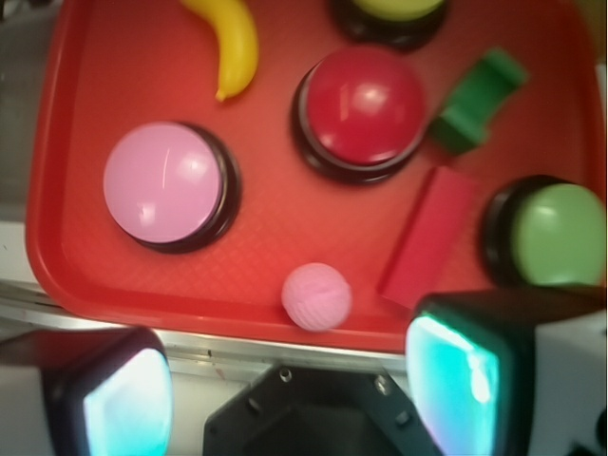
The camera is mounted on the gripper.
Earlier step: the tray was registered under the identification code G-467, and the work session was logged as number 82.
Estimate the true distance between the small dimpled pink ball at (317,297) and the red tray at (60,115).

~20.9 cm

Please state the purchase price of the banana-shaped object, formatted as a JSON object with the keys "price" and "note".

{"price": null, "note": "The price cannot be determined from the photo."}

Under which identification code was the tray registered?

The tray was registered under the identification code G-467.

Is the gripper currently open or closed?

The gripper is open.

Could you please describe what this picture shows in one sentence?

The picture shows a red tray holding several round, coloured buttons with black bases, a yellow banana-shaped object, a pink ball, a green block and a red block, with a robotic gripper in the foreground.

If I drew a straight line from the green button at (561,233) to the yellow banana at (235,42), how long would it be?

~23.5 cm

